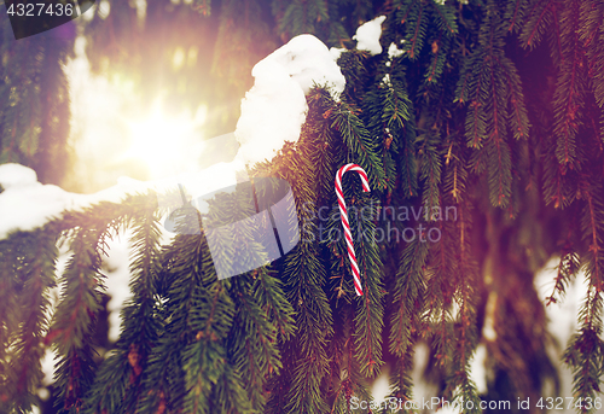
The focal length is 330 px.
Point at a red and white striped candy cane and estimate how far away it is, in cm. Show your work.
Position in the image: (346, 219)
Edges: (347, 164), (358, 295)
Apparent size = √((358 - 347)² + (295 - 164)²) = 131 px
Physical size ≈ 14.0 cm
Distance from the camera = focal length × physical size / apparent size = 330 × 14.0 / 131 = 35.3 cm
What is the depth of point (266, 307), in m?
0.322
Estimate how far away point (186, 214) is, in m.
0.332
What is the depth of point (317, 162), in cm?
37.9
